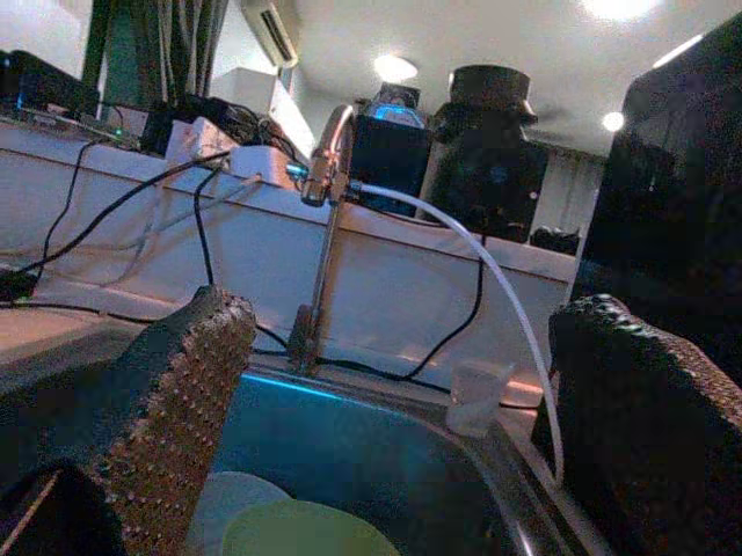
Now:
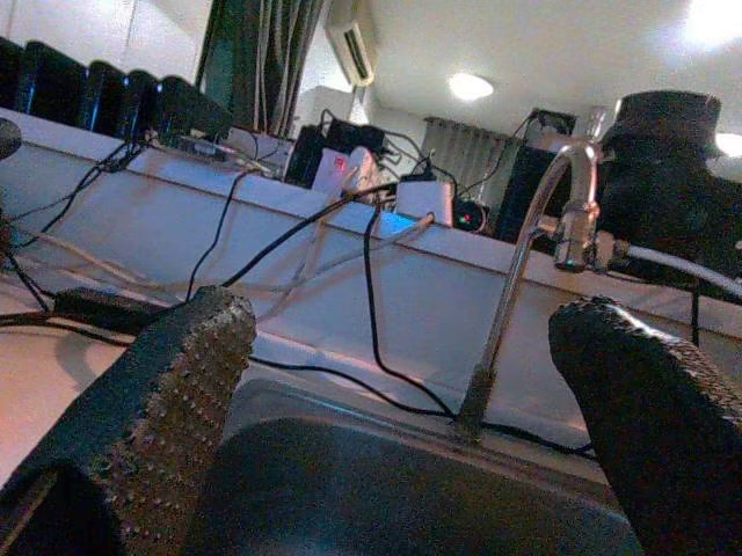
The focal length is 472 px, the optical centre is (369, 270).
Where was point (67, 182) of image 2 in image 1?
out of view
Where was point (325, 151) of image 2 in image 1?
[174, 122]
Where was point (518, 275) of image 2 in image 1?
[335, 224]
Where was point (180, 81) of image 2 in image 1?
[28, 56]
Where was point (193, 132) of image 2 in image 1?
[50, 107]
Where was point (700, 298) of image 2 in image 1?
[488, 238]
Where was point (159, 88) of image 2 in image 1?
[7, 63]
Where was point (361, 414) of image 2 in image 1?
hidden
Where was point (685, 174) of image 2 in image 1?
[492, 135]
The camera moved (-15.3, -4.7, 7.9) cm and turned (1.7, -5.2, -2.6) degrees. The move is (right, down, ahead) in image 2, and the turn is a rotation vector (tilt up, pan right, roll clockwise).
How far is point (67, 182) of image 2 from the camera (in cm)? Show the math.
In image 1: out of view, so can't triangulate
Depth by eye ≈ 64.5 cm
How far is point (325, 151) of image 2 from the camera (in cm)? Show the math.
In image 1: (174, 122)
Lens distortion: small
Corrected for the turn = (174, 122) rotated by (-1.7, 5.2, 2.6) degrees = (230, 134)
Parallax in x = 230 - 325 = -95 px
Pixels from centre = 230 - 369 = -139 px
Depth = (focal length * move right - pixels from centre * move ahead) / parallax = (472 * (-15.3) - (-139) * 7.9) / (-95) = (-7221.6 - (-1098.1)) / (-95) = -6123.5 / (-95) = 64.5 cm
